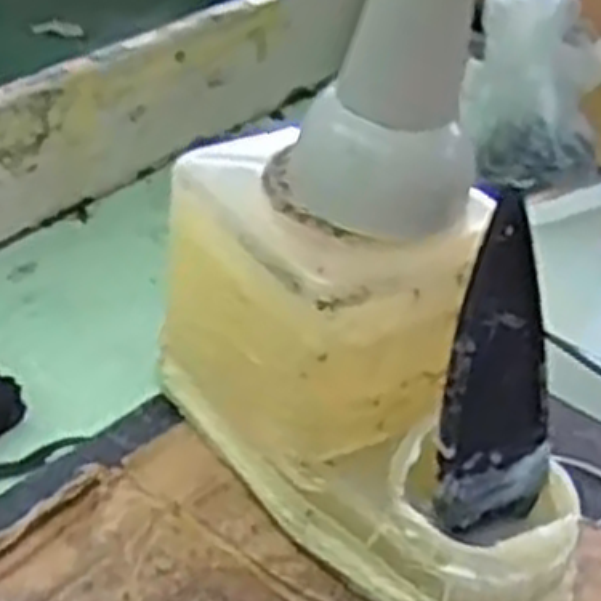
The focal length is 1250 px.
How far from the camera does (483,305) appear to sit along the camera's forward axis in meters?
0.451

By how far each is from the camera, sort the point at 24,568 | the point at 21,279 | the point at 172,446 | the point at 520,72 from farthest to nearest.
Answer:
1. the point at 520,72
2. the point at 21,279
3. the point at 172,446
4. the point at 24,568

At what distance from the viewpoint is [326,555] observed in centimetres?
48.9

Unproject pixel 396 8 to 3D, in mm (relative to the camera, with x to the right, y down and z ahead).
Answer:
(36, -109, 473)

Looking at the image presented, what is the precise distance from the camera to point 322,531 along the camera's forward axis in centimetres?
48.7

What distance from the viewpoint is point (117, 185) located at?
2.524 feet

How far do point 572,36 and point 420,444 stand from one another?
0.394 metres

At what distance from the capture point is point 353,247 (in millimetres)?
462

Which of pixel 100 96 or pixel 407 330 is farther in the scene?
pixel 100 96

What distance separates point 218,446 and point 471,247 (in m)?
0.142

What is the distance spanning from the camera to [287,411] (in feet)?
1.610

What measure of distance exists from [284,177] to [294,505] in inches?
5.13

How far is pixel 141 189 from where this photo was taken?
2.523ft

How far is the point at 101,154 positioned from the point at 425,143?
323mm

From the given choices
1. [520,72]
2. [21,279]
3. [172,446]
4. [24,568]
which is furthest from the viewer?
[520,72]

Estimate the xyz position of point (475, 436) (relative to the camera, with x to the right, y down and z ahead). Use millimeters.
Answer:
(64, 50, 466)

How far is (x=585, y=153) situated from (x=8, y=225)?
0.347 m

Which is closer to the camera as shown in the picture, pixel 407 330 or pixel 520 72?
pixel 407 330

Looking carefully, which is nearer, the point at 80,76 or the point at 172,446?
the point at 172,446

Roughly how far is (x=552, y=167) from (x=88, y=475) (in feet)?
1.219

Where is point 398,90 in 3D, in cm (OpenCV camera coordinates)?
(3.9, -8.4, 50.7)

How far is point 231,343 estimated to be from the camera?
505mm

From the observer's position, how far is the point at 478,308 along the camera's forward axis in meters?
0.450
